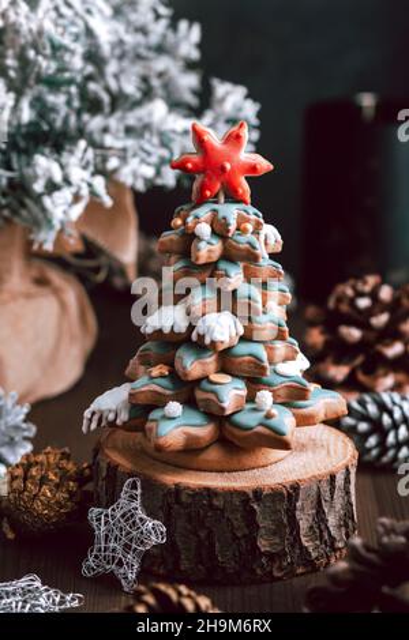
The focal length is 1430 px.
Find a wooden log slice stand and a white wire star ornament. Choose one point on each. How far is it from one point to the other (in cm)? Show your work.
Wooden log slice stand: at (240, 507), depth ≈ 86.3 cm
White wire star ornament: at (122, 537), depth ≈ 87.9 cm
Gap across the image ≈ 7.6 cm
Depth gap = 87.9 - 86.3 = 1.6 cm
Straight-line distance = √(gap across the image² + depth gap²) = √(7.6² + 1.6²) = 7.8 cm
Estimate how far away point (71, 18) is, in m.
1.159
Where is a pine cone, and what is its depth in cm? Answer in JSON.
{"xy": [168, 599], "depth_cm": 78.9}
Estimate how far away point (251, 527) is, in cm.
86.7
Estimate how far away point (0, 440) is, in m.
1.031
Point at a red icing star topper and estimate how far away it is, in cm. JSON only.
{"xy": [221, 164], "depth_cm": 89.7}
